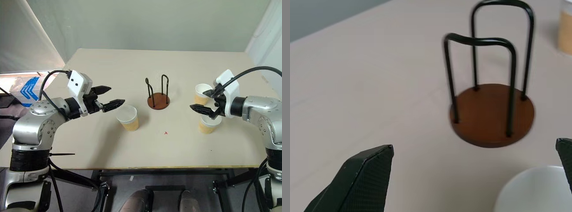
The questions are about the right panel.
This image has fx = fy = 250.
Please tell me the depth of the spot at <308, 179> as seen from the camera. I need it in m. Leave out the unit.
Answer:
0.28
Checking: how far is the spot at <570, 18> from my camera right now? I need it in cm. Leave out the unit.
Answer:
33
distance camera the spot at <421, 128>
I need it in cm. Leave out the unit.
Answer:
31
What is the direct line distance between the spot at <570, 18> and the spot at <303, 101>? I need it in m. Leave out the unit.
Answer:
0.40
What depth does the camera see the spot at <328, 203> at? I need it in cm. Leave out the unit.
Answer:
6
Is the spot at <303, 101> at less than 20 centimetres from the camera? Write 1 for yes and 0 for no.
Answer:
0
